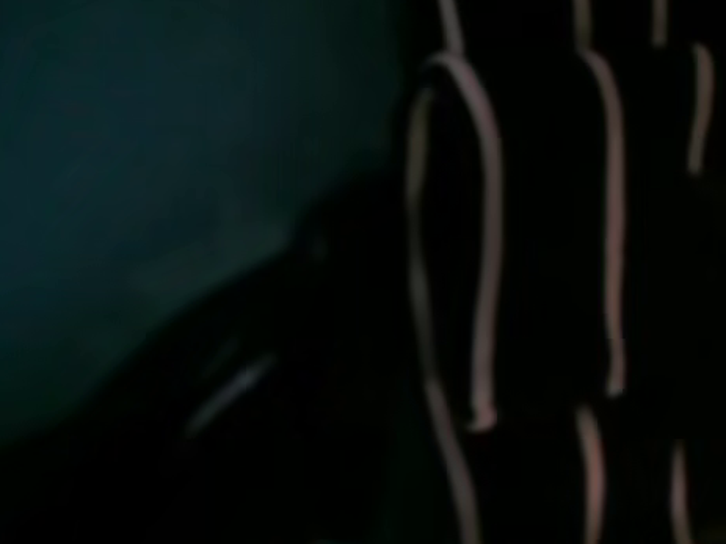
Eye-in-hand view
### What's the range from the camera to the spot at (221, 43)? Reply in plain English.
The depth at the spot at (221, 43) is 5.9in.

### Camera-to-spot at (126, 93) range? Reply in plain English.
Looking through the camera, the spot at (126, 93) is about 5.8in away.

### What's the distance from my viewpoint to the spot at (345, 160)? Reply in plain English.
The camera is separated from the spot at (345, 160) by 6.1in.

